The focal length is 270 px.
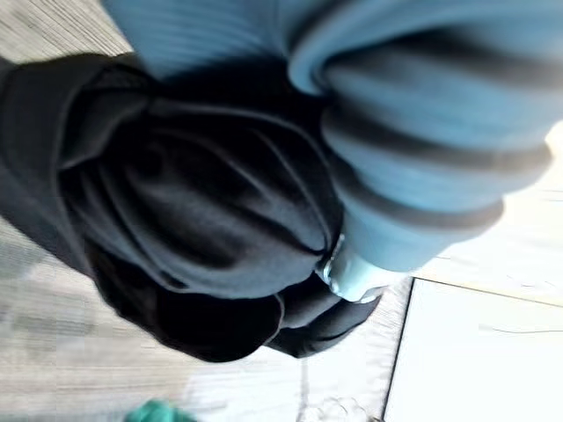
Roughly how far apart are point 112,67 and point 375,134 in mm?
89

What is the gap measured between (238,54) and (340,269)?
0.285ft

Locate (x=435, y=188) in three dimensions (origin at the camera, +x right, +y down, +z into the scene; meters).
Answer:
(0.037, -0.008, 0.068)

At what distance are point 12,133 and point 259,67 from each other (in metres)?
0.105

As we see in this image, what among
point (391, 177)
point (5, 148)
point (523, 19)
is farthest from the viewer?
point (5, 148)

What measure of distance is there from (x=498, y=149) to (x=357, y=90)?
36 mm

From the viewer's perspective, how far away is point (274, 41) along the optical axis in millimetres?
76

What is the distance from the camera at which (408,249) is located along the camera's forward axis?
0.293 feet

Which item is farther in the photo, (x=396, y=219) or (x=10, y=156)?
(x=10, y=156)

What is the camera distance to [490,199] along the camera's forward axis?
7.2cm

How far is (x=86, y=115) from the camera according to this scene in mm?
98

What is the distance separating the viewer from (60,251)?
0.145 meters

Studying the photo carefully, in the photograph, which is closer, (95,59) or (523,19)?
(523,19)

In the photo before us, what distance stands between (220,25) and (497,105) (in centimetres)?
7.3

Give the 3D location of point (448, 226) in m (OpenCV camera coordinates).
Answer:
(0.047, 0.002, 0.078)

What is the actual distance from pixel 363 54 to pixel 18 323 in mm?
687

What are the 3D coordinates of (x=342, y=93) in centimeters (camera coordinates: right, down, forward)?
(1.4, -3.2, 6.8)

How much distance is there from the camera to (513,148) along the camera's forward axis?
0.206 ft

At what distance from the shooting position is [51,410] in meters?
0.531

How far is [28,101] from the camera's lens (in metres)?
0.102

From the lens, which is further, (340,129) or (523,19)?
(340,129)

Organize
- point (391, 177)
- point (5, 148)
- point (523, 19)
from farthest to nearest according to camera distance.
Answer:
point (5, 148) > point (391, 177) > point (523, 19)

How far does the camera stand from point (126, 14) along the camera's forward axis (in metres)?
0.080
